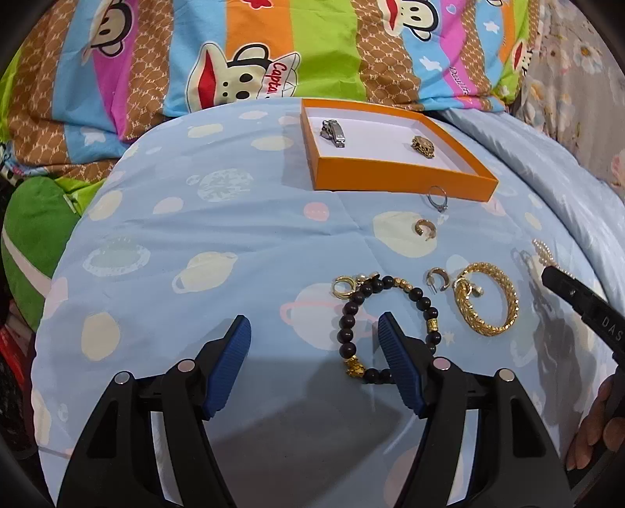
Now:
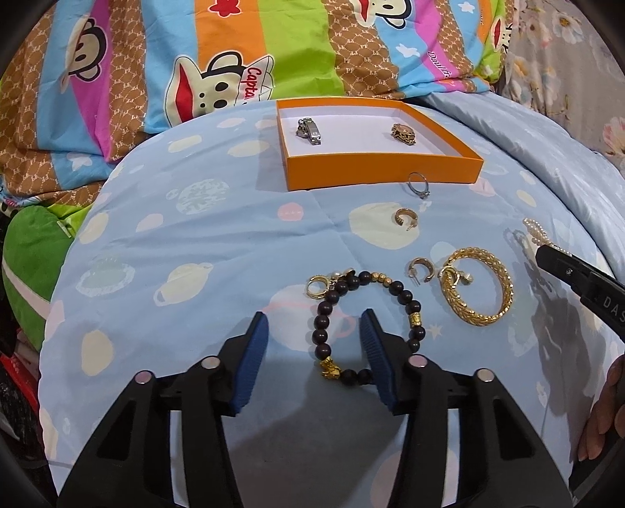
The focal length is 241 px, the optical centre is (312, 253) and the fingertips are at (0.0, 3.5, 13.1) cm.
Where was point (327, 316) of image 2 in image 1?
[353, 316]
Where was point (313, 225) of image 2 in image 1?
[338, 226]
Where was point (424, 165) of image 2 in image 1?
[442, 180]
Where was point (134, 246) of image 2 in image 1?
[150, 228]
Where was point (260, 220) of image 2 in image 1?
[286, 216]
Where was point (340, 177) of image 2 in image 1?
[364, 183]
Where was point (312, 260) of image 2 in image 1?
[337, 261]
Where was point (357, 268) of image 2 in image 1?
[381, 272]
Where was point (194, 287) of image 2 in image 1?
[217, 276]
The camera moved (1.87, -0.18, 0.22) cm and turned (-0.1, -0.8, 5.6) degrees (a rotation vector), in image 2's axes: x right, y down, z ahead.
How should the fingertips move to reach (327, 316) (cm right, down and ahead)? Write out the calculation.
Same point in image 1: (353, 316)
Lens distortion: small
Without the rotation = (353, 316) rotated by (0.1, 0.8, -5.6) degrees = (362, 311)
Shift in x = 362 − 327 = 35 px
Pixels from centre = 362 − 312 = 50 px
Depth = (focal length × move right − pixels from centre × move ahead) ÷ shift = (241 × 1.87 − 50 × 0.22) ÷ 35 = (450.67 − 11) ÷ 35 = 439.67 ÷ 35 = 12.6 cm
Right of the camera = (x − centre x) × depth ÷ focal length = (327 − 312) × 12.6 ÷ 241 = 0.8 cm
Down from the camera = (y − centre y) × depth ÷ focal length = (316 − 253) × 12.6 ÷ 241 = 3.3 cm
From the fingertips = (right, down, depth) − fingertips = (0.8, 3.3, 12.6) − (0.0, 3.5, 13.1) = (0.8, -0.2, -0.5) cm
Between the fingers? yes
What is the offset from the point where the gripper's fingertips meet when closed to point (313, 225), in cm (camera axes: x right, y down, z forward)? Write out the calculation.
Same point in image 1: (338, 226)
Lens distortion: small
Without the rotation = (338, 226) rotated by (0.1, 0.8, -5.6) degrees = (339, 223)
Shift in x = 339 − 313 = 26 px
Pixels from centre = 339 − 312 = 27 px
Depth = (focal length × move right − pixels from centre × move ahead) ÷ shift = (241 × 1.87 − 27 × 0.22) ÷ 26 = (450.67 − 5.94) ÷ 26 = 444.73 ÷ 26 = 17.1 cm
Right of the camera = (x − centre x) × depth ÷ focal length = (313 − 312) × 17.1 ÷ 241 = 0.1 cm
Down from the camera = (y − centre y) × depth ÷ focal length = (225 − 253) × 17.1 ÷ 241 = -2.0 cm
From the fingertips = (right, down, depth) − fingertips = (0.1, -2.0, 17.1) − (0.0, 3.5, 13.1) = (0.1, -5.5, 4.0) cm
Between the fingers? no
